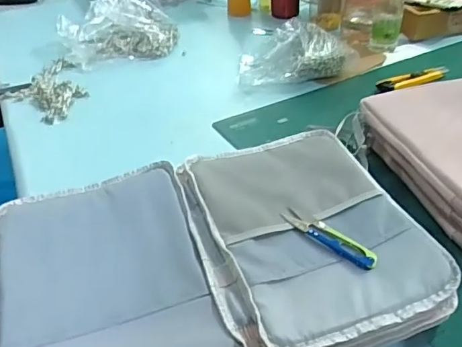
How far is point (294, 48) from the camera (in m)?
0.977
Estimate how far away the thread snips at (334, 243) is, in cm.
53.0
